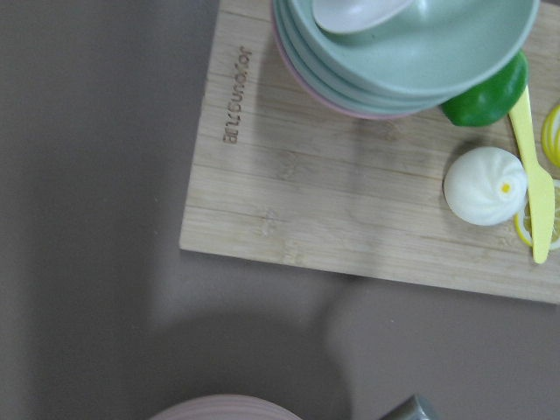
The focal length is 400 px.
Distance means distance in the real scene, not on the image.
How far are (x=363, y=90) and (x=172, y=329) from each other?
23.3cm

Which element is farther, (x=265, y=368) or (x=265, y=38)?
(x=265, y=368)

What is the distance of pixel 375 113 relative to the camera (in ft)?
0.778

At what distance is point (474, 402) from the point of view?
35.7 centimetres

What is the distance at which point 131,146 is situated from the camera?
306 millimetres

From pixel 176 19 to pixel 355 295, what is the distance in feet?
0.846

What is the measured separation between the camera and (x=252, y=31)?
0.293m

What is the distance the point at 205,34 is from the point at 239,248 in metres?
0.163

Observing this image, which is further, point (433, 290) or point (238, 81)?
point (433, 290)

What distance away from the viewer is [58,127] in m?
0.299

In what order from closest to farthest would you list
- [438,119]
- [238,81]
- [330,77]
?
[330,77] < [238,81] < [438,119]

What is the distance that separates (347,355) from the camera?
34.0 centimetres

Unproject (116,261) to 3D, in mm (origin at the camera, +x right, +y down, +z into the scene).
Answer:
(-127, 41, 312)

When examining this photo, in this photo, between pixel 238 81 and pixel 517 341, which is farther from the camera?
pixel 517 341

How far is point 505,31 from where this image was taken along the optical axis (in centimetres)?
21.2

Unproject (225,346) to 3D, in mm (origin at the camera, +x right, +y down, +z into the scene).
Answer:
(-45, 112, 328)

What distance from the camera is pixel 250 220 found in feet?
1.000

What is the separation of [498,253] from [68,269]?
1.119 feet

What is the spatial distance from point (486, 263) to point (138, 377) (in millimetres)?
295

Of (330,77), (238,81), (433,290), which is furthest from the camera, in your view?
(433,290)

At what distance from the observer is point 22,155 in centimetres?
29.8

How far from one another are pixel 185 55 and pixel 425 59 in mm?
173

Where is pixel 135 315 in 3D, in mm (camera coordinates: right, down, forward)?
(-114, 84, 317)
